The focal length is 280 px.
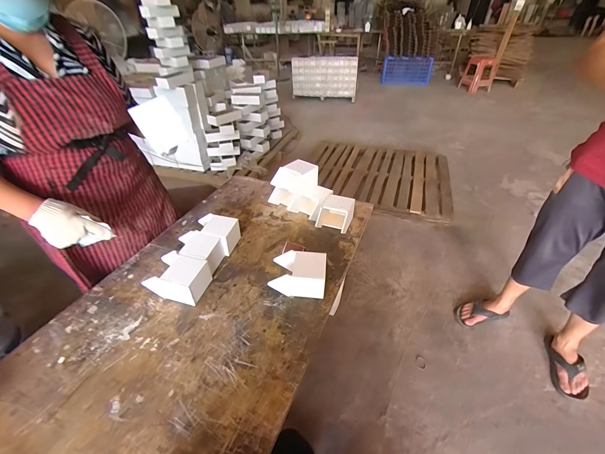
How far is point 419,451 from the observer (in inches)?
38.60

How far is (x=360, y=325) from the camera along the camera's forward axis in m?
1.406

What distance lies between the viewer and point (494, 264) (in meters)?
1.708

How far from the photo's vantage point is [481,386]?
1.148 metres

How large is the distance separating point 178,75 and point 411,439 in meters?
2.197

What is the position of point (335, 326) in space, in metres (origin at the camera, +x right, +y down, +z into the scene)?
(0.161, 0.493, 1.393)

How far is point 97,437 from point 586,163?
1.392m

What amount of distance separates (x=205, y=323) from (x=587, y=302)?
53.36 inches

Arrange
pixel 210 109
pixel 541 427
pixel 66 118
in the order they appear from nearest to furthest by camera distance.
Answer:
pixel 66 118
pixel 541 427
pixel 210 109

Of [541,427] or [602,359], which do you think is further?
[602,359]

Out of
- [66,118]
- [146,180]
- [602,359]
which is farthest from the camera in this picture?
[602,359]

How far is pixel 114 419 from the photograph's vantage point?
55.1 centimetres

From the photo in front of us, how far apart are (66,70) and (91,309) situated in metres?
0.588

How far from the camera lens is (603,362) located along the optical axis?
48.09 inches

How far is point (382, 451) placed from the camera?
0.979m

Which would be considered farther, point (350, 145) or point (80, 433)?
point (350, 145)

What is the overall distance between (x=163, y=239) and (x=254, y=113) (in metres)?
1.558

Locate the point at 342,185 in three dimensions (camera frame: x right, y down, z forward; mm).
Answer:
(325, -337, 2299)

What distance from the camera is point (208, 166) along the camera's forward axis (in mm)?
2435

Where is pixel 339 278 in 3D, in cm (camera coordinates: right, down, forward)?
(10.9, 15.1, 83.4)

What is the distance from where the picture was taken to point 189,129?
81.45 inches

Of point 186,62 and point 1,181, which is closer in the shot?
point 1,181

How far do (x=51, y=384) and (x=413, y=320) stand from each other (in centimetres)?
136.6
